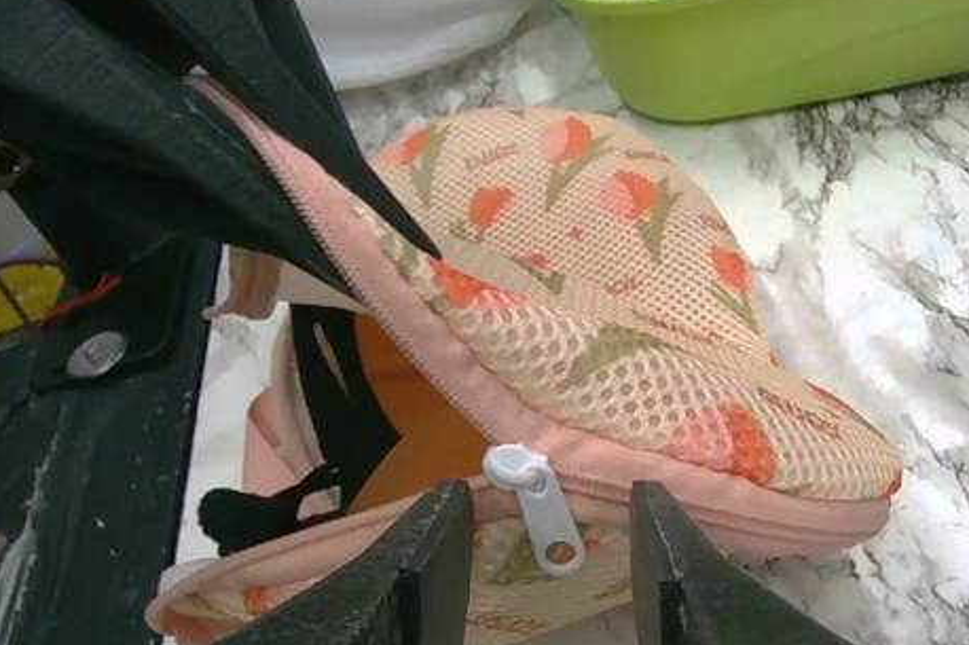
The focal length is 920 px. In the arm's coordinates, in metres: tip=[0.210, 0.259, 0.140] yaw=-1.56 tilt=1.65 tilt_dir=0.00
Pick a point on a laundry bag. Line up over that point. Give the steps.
Laundry bag: pixel (546, 366)
Where the gripper would land: (546, 495)
Gap right in the image ≈ 0.003 m
Gap up in the image ≈ 0.012 m
Image right, in the arm's axes = (cos(yaw), sin(yaw)) = (cos(-1.56), sin(-1.56)) = (0.011, -1.000)
Image up, in the arm's axes = (-sin(yaw), cos(yaw)) = (1.000, 0.011)
Move = gap right × image right + gap up × image up = 0.003 × (0.011, -1.000) + 0.012 × (1.000, 0.011) = (0.012, -0.003) m
Goal = tip + move = (0.210, 0.259) + (0.012, -0.003) = (0.222, 0.256) m
Distance to move = √(0.012² + (-0.003)²) = 0.012 m
Already lined up (within 0.02 m)? 0.012 < 0.02, so yes
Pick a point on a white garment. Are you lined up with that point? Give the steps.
White garment: pixel (411, 1)
Where the gripper would land: (546, 495)
Gap right in the image ≈ -0.106 m
Gap up in the image ≈ 0.421 m
Image right, in the arm's axes = (cos(yaw), sin(yaw)) = (cos(-1.56), sin(-1.56)) = (0.011, -1.000)
Image up, in the arm's axes = (-sin(yaw), cos(yaw)) = (1.000, 0.011)
Move = gap right × image right + gap up × image up = -0.106 × (0.011, -1.000) + 0.421 × (1.000, 0.011) = (0.420, 0.111) m
Goal = tip + move = (0.210, 0.259) + (0.420, 0.111) = (0.630, 0.370) m
Distance to move = √(0.420² + 0.111²) = 0.434 m
Lined up (within 0.02 m)? 0.434 ≥ 0.02, so no
